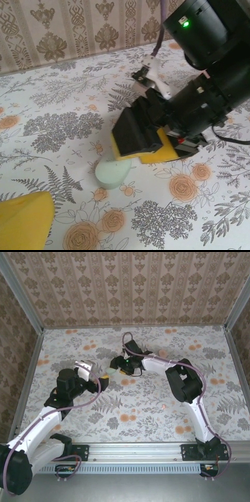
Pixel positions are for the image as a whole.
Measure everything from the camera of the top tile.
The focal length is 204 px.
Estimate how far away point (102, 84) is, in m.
0.440
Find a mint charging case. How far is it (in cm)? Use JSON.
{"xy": [113, 173], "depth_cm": 27.1}
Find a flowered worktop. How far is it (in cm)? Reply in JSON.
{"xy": [45, 131], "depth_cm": 34.0}
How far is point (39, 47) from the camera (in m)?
0.468
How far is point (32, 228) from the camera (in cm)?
7.8
